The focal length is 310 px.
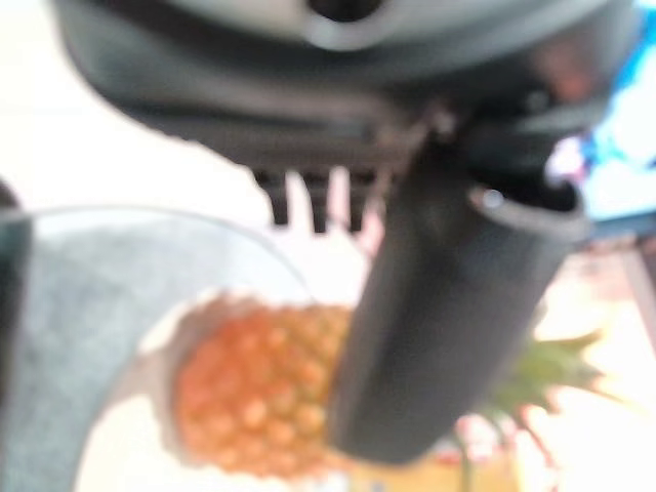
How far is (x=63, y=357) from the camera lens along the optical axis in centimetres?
13.9

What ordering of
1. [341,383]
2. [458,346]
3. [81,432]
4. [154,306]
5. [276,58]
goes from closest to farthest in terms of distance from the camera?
[276,58] → [458,346] → [341,383] → [81,432] → [154,306]

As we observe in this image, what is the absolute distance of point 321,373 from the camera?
5.68 inches

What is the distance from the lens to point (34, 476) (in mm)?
115

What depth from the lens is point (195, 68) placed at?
1.82 inches

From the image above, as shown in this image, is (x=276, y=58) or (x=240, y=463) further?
(x=240, y=463)

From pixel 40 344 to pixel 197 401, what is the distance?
7.2 centimetres

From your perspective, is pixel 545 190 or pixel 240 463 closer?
pixel 545 190

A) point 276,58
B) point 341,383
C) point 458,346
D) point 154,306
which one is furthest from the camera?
point 154,306

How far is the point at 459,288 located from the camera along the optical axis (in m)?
0.058

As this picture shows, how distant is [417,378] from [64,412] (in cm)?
15.2

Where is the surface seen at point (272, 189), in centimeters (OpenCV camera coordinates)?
(-2.8, -2.7, 12.3)

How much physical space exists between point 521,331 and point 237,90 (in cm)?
7.0

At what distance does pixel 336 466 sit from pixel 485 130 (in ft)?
0.529

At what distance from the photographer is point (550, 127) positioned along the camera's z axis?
2.01 inches

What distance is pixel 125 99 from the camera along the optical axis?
5.4cm

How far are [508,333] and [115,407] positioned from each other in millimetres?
170

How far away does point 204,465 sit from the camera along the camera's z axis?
0.547ft

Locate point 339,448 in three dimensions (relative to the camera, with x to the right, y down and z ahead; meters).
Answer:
(-0.001, 0.066, 0.107)

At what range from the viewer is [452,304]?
6.0 centimetres

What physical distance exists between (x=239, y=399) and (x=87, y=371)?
7.0cm

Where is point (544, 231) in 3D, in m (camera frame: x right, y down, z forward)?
(0.034, -0.004, 0.052)

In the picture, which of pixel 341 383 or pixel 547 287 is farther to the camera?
pixel 341 383
